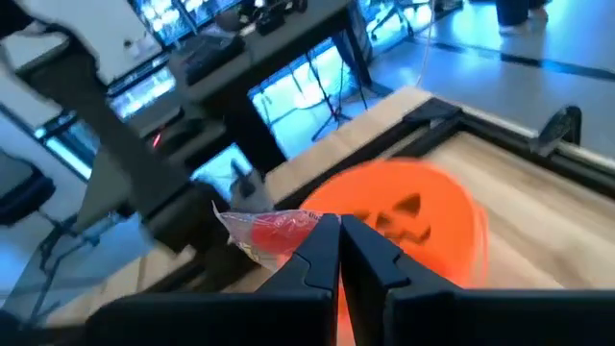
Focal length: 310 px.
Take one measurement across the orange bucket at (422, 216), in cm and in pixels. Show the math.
Real size ≈ 13.2 cm
Edge pixels: (339, 173), (487, 245)
Apparent size = sqrt((487 - 339)^2 + (245 - 173)^2) = 165 px
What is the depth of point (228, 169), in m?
0.603
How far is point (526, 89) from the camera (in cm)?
173.0
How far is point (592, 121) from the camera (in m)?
1.397
